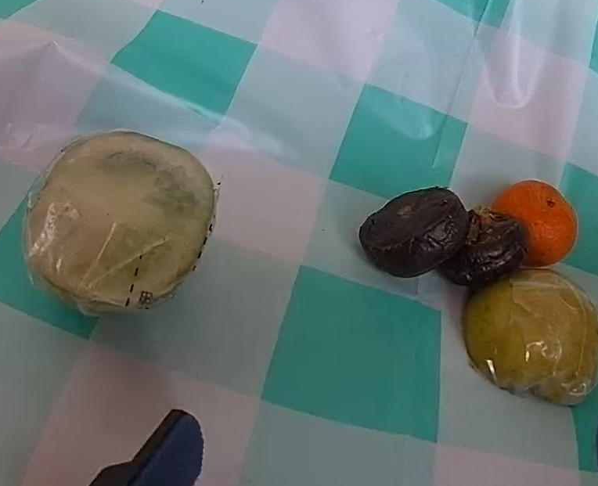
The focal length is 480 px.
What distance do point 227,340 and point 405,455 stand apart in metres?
0.065

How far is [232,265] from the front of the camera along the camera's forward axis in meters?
0.171

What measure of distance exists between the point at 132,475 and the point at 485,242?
0.144 metres

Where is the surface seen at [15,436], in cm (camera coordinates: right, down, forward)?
(-8.4, 5.1, 11.2)

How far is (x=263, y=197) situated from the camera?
0.199 meters

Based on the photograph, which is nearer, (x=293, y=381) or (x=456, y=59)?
(x=293, y=381)

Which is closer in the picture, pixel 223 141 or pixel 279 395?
pixel 279 395

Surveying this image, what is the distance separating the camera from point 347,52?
22.6 centimetres

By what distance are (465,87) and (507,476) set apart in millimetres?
185

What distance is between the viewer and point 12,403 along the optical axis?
0.388ft

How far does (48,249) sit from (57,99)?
0.089 meters

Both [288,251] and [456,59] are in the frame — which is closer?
[288,251]

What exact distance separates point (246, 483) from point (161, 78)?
16.4cm

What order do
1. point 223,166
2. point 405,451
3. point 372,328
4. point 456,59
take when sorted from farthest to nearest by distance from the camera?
point 456,59 > point 223,166 > point 372,328 > point 405,451

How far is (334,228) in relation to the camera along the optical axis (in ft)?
0.645

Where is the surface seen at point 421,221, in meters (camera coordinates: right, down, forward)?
(0.045, -0.008, 0.174)

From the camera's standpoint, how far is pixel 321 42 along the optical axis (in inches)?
8.90

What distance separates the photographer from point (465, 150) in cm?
23.0

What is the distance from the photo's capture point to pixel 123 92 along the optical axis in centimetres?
18.8

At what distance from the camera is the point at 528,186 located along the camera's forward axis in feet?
0.654

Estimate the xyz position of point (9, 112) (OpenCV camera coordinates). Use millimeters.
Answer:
(-124, -55, 171)

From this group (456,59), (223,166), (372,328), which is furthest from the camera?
(456,59)

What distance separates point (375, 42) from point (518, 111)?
83 millimetres
